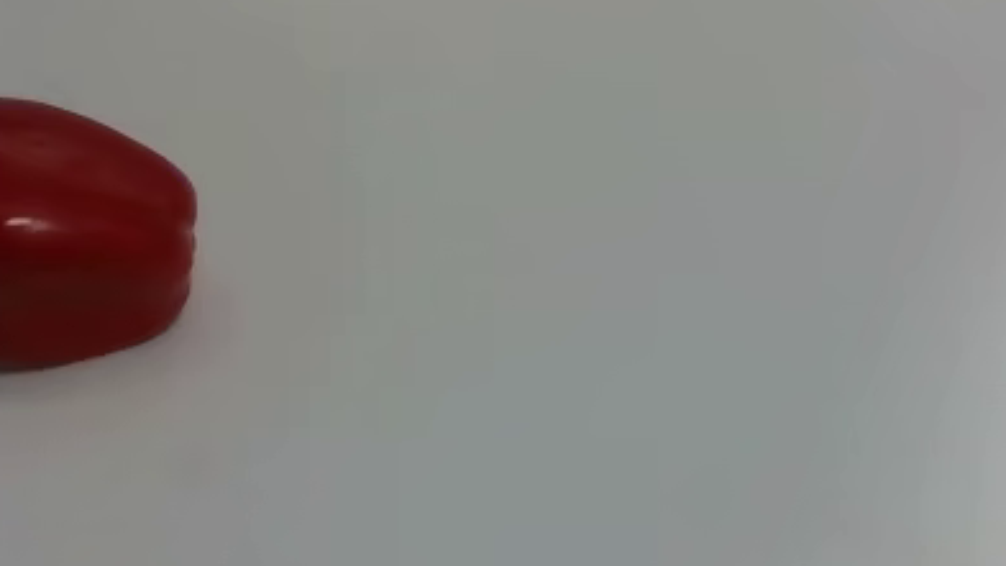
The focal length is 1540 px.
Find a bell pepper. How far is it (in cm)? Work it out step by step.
Position in the image: (42, 267)
Edge pixels: (26, 369), (68, 111)
Span in the image = sqrt((68 - 26)**2 + (369 - 111)**2) = 261 px
Real span ~ 8.1 cm
Distance from the camera = focal length * real span / span in the image = 1540 * 8.1 / 261 = 47.8 cm
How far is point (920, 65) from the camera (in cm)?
60.1
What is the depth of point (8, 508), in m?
0.46
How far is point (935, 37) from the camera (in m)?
0.61
